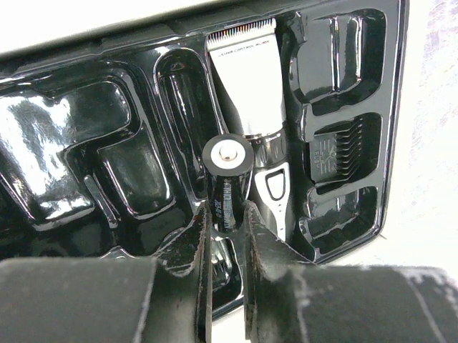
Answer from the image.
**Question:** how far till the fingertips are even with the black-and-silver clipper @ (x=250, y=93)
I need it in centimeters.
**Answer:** 4.9 centimeters

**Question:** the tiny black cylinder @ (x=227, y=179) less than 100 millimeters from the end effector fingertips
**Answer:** yep

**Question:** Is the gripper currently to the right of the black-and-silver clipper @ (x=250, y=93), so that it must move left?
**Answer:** nope

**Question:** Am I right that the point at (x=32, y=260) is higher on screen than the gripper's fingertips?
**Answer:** nope

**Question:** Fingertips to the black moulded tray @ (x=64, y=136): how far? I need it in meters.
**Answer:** 0.103 meters

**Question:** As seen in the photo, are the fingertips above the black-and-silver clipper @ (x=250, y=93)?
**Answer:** nope

